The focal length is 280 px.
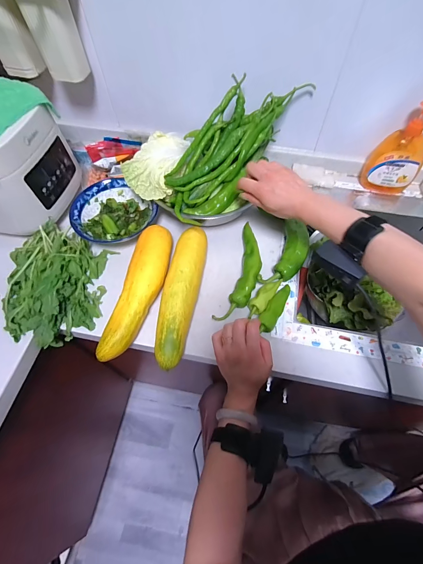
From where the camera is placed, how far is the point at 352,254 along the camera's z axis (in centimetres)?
36.4

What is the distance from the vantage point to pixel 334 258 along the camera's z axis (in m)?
0.37

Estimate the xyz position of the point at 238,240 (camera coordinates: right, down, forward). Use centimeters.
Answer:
(6.0, -9.0, 59.9)

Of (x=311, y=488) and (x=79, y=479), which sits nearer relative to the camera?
(x=311, y=488)

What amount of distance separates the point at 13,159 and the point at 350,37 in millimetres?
619

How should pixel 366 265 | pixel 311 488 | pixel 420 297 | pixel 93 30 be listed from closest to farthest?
pixel 420 297 → pixel 366 265 → pixel 311 488 → pixel 93 30

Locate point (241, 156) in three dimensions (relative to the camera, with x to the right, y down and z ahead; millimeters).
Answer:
(58, -236, 525)

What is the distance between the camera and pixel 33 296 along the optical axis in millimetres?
500

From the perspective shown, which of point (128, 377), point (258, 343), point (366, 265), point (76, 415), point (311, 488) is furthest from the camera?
point (128, 377)

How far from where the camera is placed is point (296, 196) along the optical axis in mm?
434

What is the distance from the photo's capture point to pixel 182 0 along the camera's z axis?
1.842 ft

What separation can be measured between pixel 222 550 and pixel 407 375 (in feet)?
1.25

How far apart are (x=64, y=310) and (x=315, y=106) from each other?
65.0 centimetres

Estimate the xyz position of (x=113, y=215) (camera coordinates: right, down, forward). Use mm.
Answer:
(-209, -141, 607)

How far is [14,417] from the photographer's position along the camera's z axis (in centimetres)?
50.5

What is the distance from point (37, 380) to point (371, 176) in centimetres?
83.9

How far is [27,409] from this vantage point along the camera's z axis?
0.56 meters

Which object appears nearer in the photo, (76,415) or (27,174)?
(27,174)

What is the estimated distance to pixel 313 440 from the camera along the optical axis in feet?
3.40

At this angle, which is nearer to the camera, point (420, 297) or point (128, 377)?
point (420, 297)

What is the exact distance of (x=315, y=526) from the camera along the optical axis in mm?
406

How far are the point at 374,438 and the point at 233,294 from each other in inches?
33.54

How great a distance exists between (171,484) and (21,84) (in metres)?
1.21
